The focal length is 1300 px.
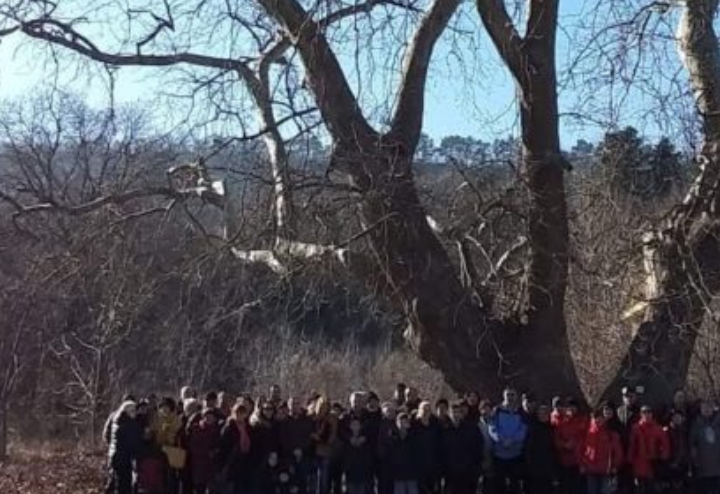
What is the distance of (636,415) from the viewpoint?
16.8 m

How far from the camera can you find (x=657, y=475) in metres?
16.7

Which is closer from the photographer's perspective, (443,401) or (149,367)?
(443,401)

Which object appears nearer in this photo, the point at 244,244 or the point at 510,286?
the point at 244,244

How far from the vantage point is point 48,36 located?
52.5ft

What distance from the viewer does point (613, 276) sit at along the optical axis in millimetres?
18792

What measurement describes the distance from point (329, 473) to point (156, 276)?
3.40m

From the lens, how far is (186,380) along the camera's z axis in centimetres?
3643

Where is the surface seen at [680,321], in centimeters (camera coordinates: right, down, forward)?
(441, 103, 1797)

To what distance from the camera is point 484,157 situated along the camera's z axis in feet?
53.9

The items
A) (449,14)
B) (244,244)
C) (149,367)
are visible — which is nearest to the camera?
(244,244)

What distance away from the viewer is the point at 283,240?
1532 cm

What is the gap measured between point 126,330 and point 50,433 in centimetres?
1509

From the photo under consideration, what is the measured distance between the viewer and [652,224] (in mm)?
17907

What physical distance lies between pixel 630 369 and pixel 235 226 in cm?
636

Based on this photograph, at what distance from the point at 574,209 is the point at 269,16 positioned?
5.88 meters

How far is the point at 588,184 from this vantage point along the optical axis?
19309mm

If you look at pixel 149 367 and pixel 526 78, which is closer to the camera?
pixel 526 78

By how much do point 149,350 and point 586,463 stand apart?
20765mm

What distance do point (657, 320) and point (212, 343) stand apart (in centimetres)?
1631

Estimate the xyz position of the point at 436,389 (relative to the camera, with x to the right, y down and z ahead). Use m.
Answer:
(2.19, 4.04, 37.47)

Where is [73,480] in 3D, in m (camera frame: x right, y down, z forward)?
(-4.60, 3.74, 21.33)

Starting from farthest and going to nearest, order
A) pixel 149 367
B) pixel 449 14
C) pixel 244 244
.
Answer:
1. pixel 149 367
2. pixel 449 14
3. pixel 244 244
